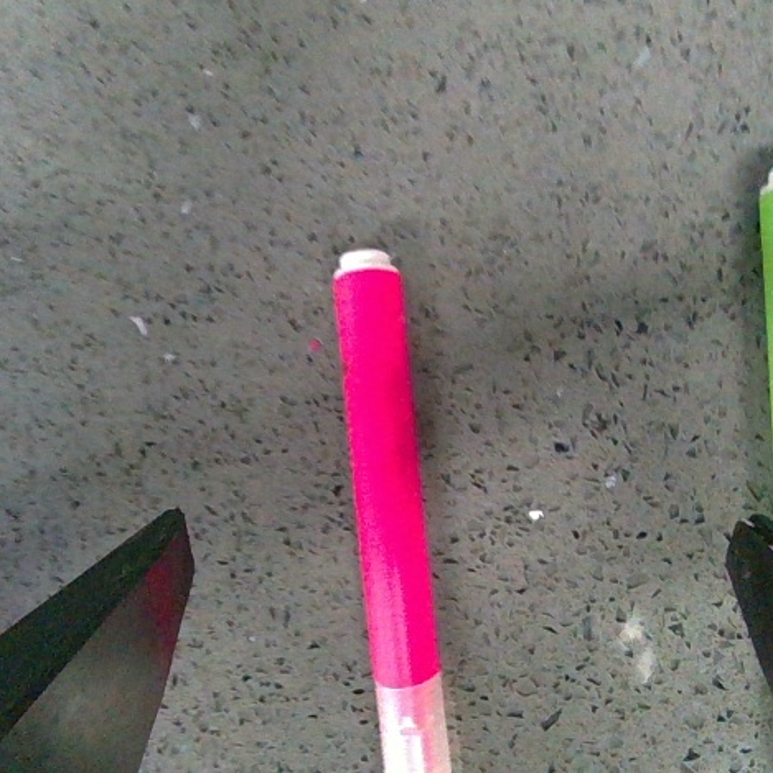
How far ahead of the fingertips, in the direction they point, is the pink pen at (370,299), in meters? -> 0.060
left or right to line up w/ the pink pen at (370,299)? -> left
